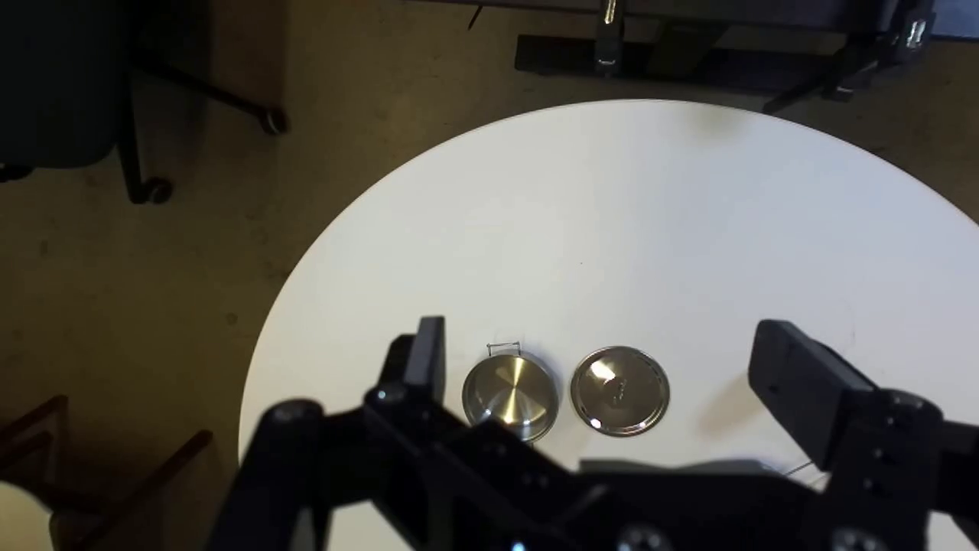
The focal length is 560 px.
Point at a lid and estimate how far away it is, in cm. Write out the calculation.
Pixel: (620, 387)
Endpoints: (570, 391), (668, 391)
Size in pixels = 668 - 570 = 98 px
Real size ≈ 10.0 cm
Distance = focal length × real size / size in pixels = 560 × 10.0 / 98 = 57.1 cm
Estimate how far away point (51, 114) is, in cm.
102.5
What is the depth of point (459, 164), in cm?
58.7
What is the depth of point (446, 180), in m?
0.594
